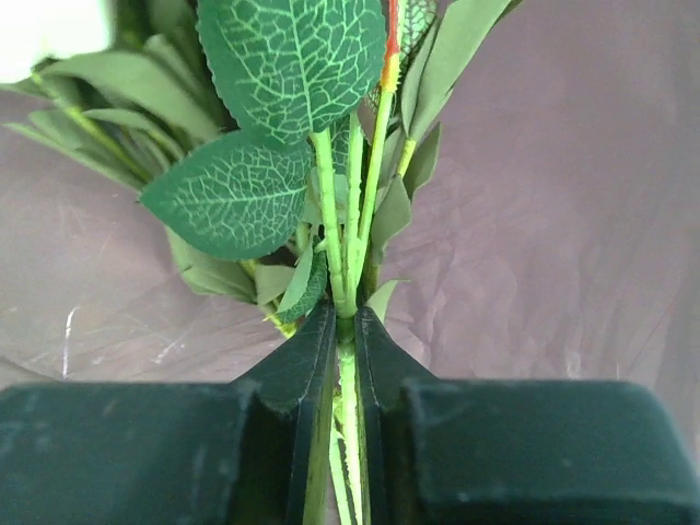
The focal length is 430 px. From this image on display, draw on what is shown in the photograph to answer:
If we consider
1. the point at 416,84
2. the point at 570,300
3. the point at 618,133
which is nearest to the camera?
the point at 416,84

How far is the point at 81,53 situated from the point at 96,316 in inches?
3.46

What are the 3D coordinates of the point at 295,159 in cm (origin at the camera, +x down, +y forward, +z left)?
(-2.5, 10.4, 1.4)

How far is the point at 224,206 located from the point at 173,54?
0.039 m

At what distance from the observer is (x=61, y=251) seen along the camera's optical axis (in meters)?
0.136

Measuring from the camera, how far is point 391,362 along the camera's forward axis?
0.090 metres

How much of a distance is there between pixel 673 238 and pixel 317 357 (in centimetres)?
21.7

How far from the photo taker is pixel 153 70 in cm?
10.2

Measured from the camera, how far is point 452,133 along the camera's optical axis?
16.1cm

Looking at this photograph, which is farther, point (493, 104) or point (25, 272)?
point (493, 104)

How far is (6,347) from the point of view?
14.1 centimetres

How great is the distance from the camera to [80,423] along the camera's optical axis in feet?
0.104

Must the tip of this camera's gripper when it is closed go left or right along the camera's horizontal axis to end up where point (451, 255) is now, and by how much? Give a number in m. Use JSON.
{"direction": "right", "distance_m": 0.045}

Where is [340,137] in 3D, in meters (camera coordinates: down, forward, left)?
(-0.033, 0.114, 0.003)

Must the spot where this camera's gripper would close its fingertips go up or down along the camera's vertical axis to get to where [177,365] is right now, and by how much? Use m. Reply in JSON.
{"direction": "down", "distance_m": 0.022}

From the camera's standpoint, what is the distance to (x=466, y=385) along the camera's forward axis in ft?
0.112

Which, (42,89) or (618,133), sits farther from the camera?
(618,133)

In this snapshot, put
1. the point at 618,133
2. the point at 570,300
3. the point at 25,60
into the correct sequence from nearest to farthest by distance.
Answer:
the point at 25,60 < the point at 618,133 < the point at 570,300

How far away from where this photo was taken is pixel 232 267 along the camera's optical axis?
13.7cm

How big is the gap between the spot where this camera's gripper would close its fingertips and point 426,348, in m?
0.062

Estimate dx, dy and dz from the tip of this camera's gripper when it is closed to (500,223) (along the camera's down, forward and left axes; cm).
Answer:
(-3.4, 3.3, -6.6)

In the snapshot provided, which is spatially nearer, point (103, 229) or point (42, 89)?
point (42, 89)

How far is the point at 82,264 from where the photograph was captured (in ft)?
0.455

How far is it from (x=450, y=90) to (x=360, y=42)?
53 millimetres

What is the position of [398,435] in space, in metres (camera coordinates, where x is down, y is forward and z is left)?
(0.018, 0.043, -0.005)

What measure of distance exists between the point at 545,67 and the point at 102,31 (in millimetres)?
148
